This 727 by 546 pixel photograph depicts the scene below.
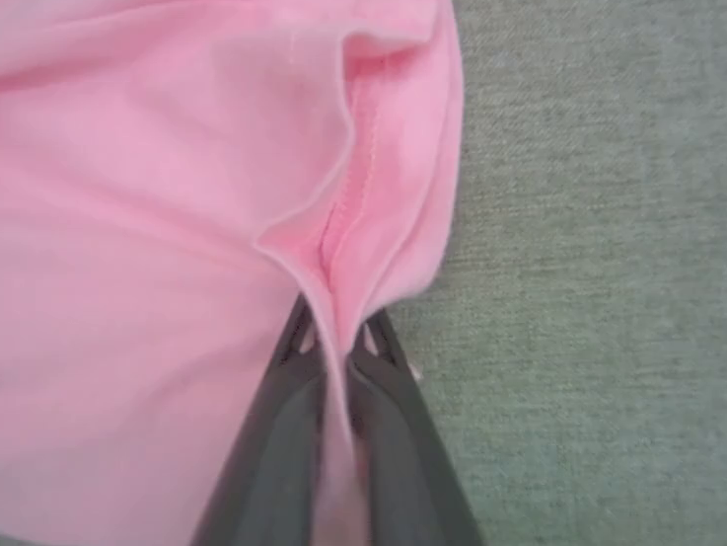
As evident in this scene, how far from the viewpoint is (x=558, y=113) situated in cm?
10.3

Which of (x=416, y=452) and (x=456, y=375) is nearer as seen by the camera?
(x=416, y=452)

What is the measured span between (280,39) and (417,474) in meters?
0.09

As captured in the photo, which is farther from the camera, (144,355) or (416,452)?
(144,355)

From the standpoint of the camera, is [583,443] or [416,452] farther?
[583,443]

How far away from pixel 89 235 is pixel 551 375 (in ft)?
0.35

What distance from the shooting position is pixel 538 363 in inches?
4.06

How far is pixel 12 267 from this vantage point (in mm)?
114

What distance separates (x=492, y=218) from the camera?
0.343ft

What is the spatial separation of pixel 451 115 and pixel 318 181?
3.1 centimetres

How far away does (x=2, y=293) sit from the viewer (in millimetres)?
115

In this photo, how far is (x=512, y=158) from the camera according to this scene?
0.10 meters

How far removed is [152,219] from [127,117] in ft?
0.08

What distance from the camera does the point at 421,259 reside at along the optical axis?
0.10m

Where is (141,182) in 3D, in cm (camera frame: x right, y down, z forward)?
(-5.1, -2.1, 10.8)

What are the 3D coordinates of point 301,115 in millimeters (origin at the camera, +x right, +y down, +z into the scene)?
(-13, -34, 104)

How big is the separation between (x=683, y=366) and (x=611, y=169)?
0.133 feet

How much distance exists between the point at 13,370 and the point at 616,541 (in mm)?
139

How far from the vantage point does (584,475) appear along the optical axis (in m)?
0.10

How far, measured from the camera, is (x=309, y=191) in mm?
105

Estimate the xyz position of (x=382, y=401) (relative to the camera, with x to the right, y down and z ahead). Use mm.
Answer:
(3, 19, 73)
